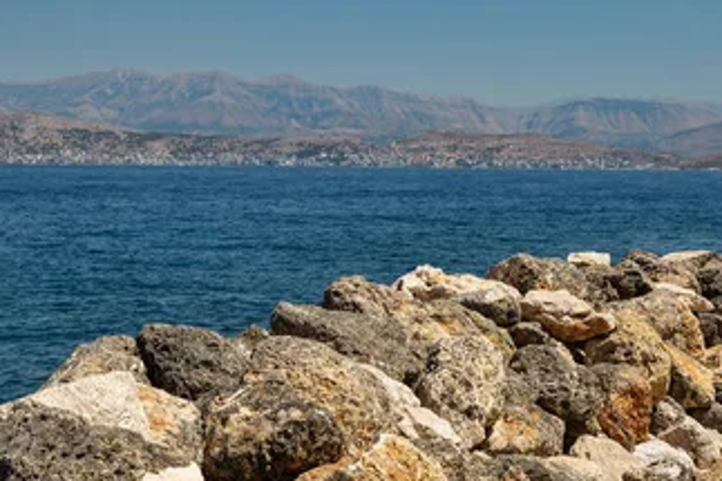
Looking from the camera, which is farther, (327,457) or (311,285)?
(311,285)

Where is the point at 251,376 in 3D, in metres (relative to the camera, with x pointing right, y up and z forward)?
(-0.83, -1.04, 9.51)

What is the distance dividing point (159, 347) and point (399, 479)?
3.37m

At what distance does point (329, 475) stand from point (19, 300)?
30716 mm

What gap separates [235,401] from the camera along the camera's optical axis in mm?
8770

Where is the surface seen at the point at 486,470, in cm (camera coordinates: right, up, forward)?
(95, -173, 945)

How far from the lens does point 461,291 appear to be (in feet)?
50.1

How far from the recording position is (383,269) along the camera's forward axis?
46208 mm

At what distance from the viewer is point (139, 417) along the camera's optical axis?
8638mm

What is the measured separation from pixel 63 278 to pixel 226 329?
1486cm

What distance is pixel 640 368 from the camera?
42.4 feet

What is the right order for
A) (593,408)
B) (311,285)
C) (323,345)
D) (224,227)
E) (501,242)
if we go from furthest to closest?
(224,227), (501,242), (311,285), (593,408), (323,345)

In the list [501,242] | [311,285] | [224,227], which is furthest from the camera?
[224,227]

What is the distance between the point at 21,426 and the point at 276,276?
116 feet

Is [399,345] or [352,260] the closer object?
[399,345]

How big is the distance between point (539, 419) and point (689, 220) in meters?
71.4

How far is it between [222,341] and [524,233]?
54.7m

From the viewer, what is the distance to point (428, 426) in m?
9.81

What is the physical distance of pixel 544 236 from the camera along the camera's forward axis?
207 feet

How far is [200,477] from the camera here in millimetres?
7603

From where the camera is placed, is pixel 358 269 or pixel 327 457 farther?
pixel 358 269

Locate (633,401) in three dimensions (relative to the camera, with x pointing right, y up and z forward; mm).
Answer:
(2663, -1568, 12179)

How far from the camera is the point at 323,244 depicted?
5766 cm
